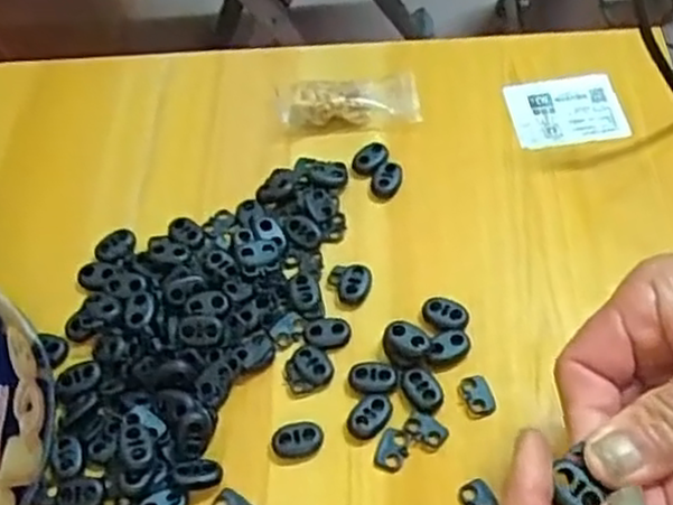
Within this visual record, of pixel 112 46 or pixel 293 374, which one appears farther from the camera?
pixel 112 46

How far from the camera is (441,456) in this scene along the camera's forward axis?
0.34m

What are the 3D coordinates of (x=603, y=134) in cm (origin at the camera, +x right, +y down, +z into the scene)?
(14.3, -6.3, 43.9)

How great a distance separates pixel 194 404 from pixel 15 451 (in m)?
0.07

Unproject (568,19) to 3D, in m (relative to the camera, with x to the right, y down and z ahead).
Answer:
(0.300, -0.301, 1.061)

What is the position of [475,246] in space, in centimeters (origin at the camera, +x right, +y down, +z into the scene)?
(6.9, -0.3, 40.5)

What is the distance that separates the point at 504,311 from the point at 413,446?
0.257 feet

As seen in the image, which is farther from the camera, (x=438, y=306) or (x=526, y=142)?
(x=526, y=142)

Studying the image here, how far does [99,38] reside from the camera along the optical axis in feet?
4.61

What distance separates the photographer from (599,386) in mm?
281

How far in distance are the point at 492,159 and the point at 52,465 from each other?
0.27m

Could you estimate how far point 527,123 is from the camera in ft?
1.46

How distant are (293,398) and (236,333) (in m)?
0.04

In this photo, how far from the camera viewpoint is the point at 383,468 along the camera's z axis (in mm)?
340

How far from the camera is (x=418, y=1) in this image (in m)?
1.15

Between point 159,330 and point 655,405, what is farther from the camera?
point 159,330

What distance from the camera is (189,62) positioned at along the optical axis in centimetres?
50.8

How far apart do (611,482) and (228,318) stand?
192mm

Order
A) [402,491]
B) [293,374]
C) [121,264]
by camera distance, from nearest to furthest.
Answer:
[402,491], [293,374], [121,264]

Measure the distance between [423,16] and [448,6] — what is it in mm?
53

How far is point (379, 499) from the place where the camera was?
0.33 meters

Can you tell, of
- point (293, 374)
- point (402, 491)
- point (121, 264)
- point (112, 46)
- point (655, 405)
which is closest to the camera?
point (655, 405)

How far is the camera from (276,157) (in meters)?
0.45
